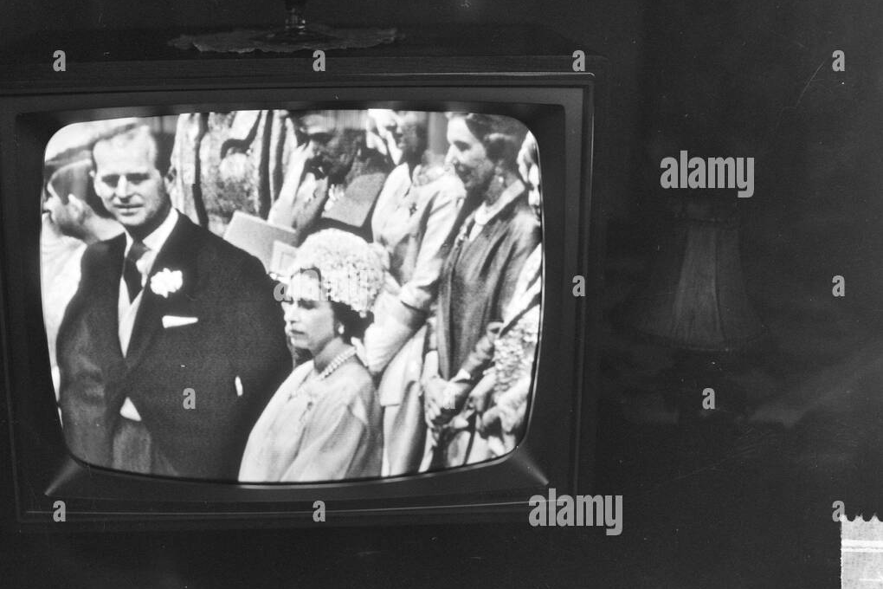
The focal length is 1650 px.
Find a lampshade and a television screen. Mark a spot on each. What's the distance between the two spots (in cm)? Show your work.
Lampshade: pixel (698, 285), depth: about 187.0 cm
Television screen: pixel (291, 293), depth: about 186.6 cm
Offset across the image: about 46.2 cm
Depth offset = 187.0 - 186.6 = 0.4 cm
Straight-line distance = sqrt(offset across the image^2 + depth offset^2) = sqrt(46.2^2 + 0.4^2) = 46.2 cm
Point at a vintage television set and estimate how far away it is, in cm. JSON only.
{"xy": [278, 92], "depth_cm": 181.3}
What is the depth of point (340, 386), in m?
1.895
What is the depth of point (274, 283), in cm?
186.2
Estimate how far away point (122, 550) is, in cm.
193.1
